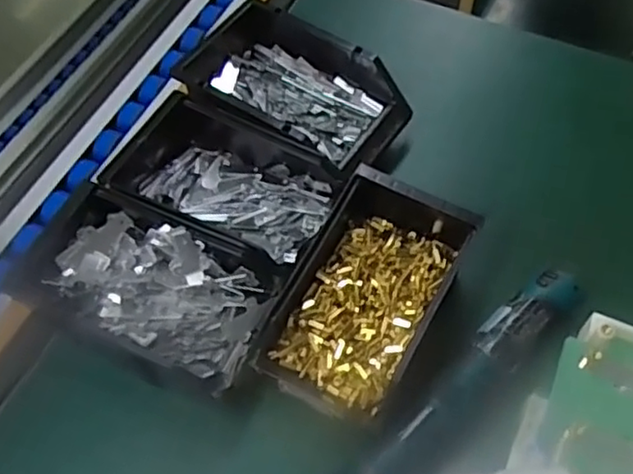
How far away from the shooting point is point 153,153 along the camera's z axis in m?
0.560

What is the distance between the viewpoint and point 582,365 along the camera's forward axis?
1.137 ft

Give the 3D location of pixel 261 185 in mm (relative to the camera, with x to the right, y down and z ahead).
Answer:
(-46, -43, 545)

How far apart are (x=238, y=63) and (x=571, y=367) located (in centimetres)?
40.8

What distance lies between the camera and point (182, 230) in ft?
1.570

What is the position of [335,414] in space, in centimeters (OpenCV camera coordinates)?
(1.3, 12.1, 44.3)

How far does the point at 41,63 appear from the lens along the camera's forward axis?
3.634ft

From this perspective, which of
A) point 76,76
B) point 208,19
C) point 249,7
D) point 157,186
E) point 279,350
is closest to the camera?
point 279,350

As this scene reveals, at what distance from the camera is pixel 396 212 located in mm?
527

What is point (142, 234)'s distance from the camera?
1.668ft

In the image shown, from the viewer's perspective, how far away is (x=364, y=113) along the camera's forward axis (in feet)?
1.956

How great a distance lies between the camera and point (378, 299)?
494mm

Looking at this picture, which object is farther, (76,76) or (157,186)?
(76,76)

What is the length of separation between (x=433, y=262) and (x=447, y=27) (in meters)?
0.326

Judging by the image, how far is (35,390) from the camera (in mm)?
486

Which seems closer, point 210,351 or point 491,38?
point 210,351

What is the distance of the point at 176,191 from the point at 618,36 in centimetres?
180.3

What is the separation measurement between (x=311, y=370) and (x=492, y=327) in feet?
0.452

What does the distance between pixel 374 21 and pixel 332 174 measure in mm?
251

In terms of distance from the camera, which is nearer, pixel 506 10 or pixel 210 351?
pixel 210 351

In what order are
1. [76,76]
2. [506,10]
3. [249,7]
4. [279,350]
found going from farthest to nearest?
[506,10] > [76,76] > [249,7] > [279,350]

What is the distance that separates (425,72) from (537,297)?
0.310 meters

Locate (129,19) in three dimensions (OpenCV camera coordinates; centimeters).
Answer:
(-33.3, -38.9, 117.5)
